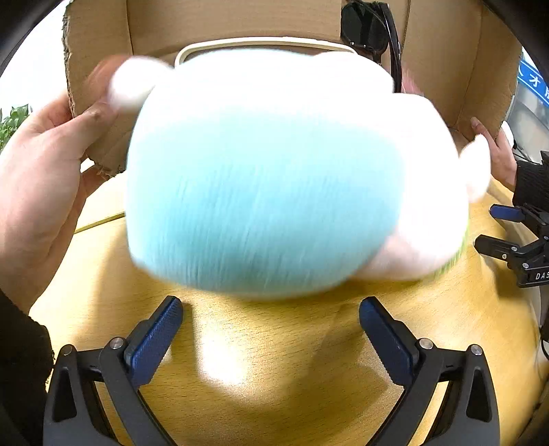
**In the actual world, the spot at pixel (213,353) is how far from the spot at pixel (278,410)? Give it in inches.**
around 1.9 in

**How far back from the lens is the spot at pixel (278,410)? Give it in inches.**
around 3.2 in

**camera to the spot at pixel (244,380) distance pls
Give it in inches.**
around 3.6 in

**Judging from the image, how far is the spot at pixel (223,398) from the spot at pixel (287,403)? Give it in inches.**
around 1.3 in

